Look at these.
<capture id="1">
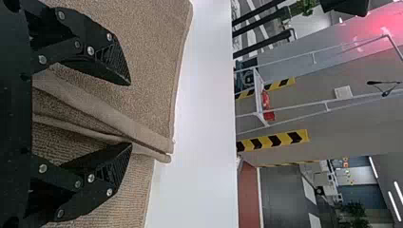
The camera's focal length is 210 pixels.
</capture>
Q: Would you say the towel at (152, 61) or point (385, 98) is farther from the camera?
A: point (385, 98)
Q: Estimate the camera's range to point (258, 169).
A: 2.9 meters
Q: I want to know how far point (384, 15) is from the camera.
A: 2.0 meters
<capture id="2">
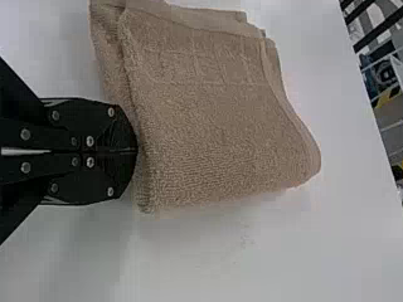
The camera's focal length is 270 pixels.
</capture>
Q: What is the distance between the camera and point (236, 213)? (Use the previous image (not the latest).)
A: 0.4 meters
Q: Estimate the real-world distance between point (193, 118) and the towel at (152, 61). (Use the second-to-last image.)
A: 0.1 meters
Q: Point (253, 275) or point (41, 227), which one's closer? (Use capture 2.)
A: point (41, 227)
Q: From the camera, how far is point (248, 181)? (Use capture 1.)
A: 2.6 meters
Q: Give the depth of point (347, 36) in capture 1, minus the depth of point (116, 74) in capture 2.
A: 1.8 meters
